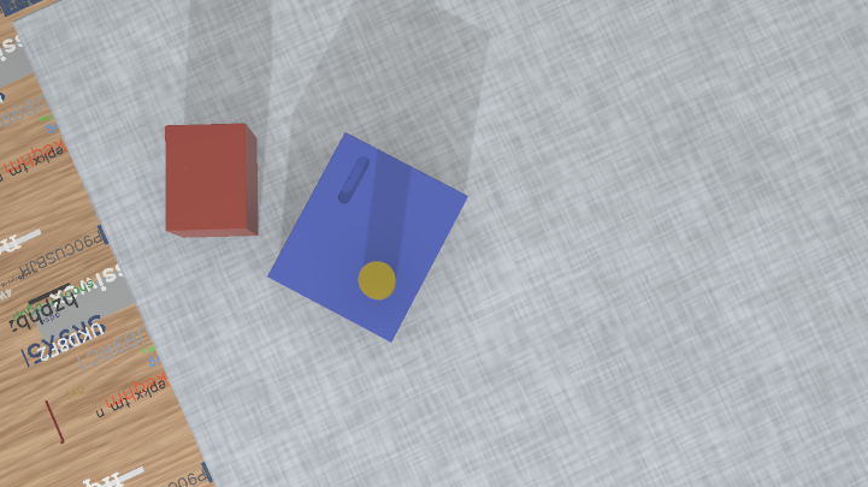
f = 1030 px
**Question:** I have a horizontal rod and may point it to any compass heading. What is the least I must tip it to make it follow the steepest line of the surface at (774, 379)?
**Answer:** Approximately 0°.

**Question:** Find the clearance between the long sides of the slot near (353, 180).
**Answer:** Approximately 0.8 centimetres.

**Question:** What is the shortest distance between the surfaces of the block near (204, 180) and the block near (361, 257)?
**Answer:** Approximately 2.5 centimetres.

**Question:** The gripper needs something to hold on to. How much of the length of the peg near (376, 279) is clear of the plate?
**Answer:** Approximately 4.8 centimetres.

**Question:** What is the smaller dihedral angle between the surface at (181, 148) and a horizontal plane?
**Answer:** Approximately 0°.

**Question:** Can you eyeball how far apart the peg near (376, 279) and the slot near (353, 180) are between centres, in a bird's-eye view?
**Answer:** Approximately 6.5 centimetres.

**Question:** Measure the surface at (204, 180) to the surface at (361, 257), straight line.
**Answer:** Approximately 10.9 centimetres.

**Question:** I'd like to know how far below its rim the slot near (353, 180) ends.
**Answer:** Approximately 0.3 centimetres.

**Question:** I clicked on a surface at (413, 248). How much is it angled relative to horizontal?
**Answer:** Approximately 0°.

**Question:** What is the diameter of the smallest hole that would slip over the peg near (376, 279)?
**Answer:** Approximately 2.1 centimetres.

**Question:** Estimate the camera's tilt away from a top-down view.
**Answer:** Approximately 5°.

